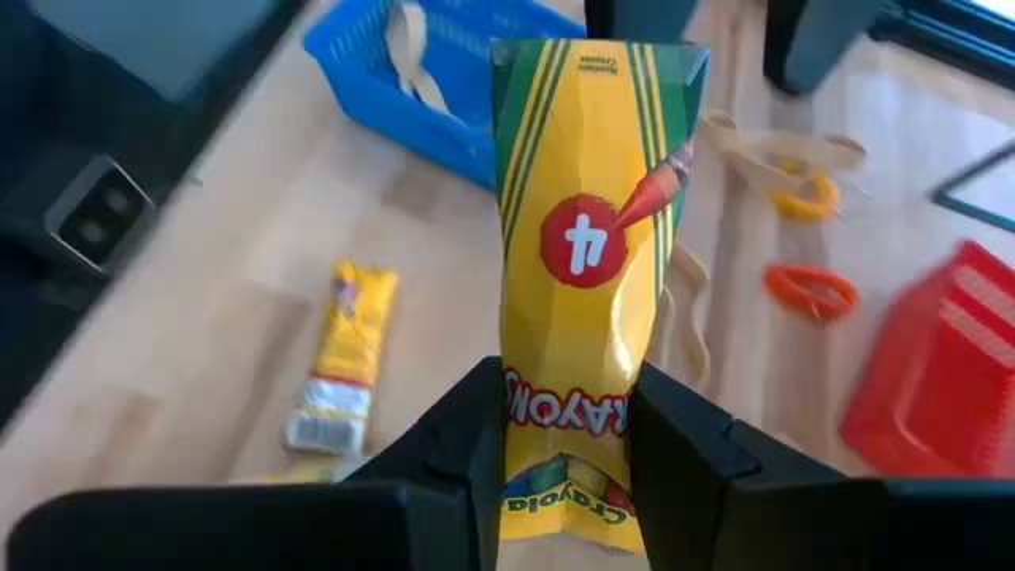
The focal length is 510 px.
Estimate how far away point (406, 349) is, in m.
0.275
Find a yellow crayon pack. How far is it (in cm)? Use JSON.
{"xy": [597, 100], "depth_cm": 8.0}
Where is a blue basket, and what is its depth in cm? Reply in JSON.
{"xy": [346, 46], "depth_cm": 29.8}
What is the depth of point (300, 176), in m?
0.301
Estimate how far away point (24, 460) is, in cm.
22.1
